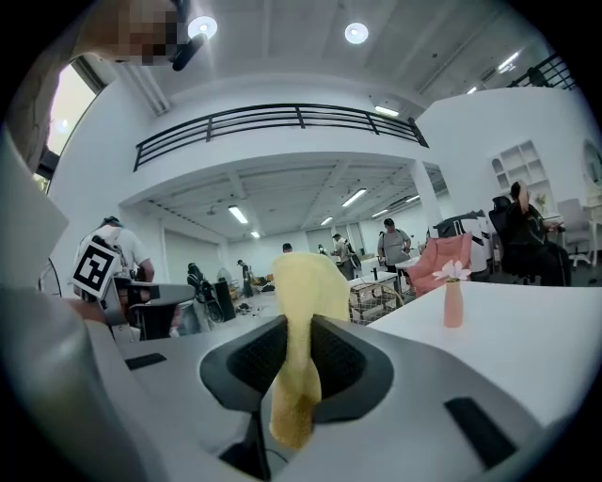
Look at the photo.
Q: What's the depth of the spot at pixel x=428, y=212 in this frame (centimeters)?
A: 217.3 cm
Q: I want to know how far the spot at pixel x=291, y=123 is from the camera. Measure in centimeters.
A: 189.9 cm
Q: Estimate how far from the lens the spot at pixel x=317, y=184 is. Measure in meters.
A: 3.242 m
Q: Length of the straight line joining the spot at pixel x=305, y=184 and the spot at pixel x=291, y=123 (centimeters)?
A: 142.5 cm
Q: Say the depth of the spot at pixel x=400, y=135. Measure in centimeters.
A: 238.1 cm
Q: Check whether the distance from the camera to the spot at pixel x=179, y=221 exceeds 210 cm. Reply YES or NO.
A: YES
